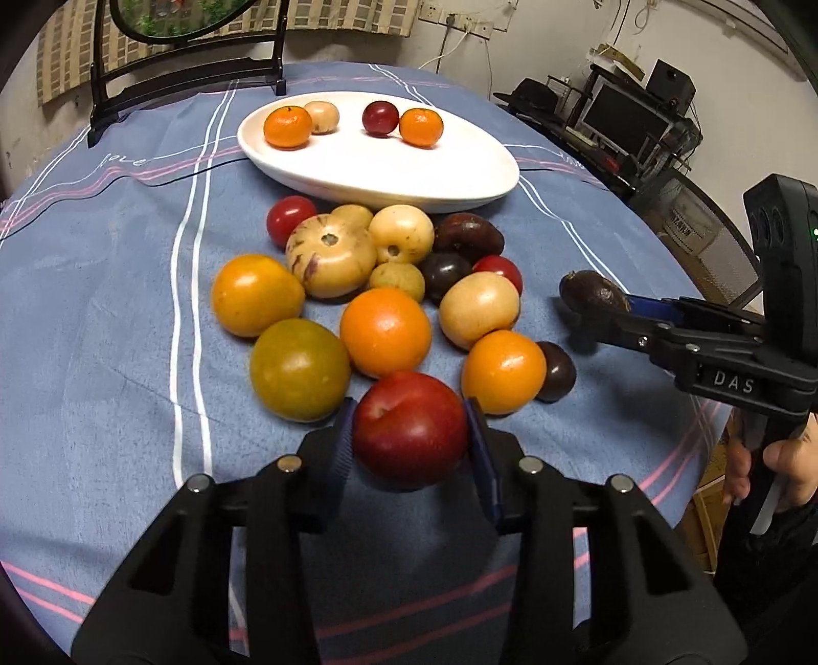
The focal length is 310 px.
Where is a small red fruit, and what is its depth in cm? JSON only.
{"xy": [490, 264], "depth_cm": 16.4}
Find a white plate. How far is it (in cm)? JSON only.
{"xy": [347, 164], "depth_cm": 23.6}
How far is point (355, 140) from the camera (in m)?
0.268
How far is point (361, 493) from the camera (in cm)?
10.5
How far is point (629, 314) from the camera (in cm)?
13.4
